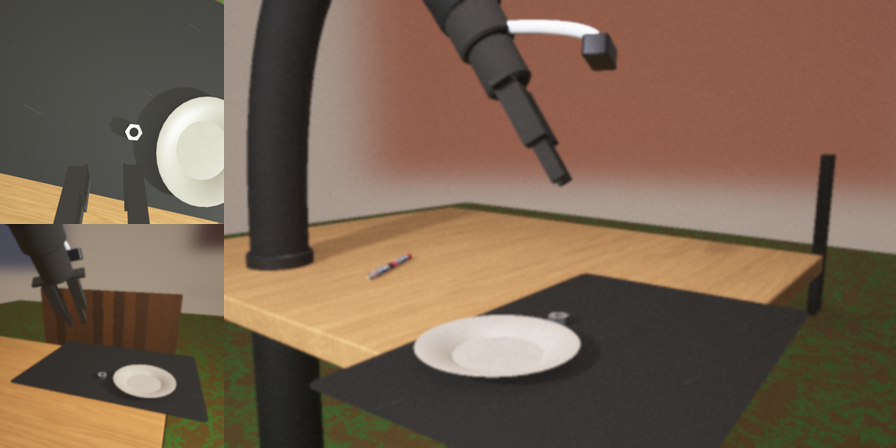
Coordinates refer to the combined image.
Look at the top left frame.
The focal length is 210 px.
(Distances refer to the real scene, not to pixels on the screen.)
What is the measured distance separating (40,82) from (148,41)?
0.15 metres

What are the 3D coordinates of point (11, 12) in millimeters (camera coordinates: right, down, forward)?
(-118, -117, 257)

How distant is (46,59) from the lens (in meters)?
0.26

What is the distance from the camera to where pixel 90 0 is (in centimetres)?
27.2

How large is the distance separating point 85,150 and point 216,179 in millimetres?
185

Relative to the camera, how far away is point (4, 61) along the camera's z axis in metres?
0.26

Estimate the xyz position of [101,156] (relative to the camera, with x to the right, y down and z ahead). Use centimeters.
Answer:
(-1.4, 5.6, 27.1)

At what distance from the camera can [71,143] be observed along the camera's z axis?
26.5cm

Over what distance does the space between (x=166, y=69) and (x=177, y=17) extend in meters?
0.07

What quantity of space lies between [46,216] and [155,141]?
163 mm

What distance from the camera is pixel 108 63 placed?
0.900ft

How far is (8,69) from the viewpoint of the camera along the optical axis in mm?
255

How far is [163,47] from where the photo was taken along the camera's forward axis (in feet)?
0.94

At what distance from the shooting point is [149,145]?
0.28 m
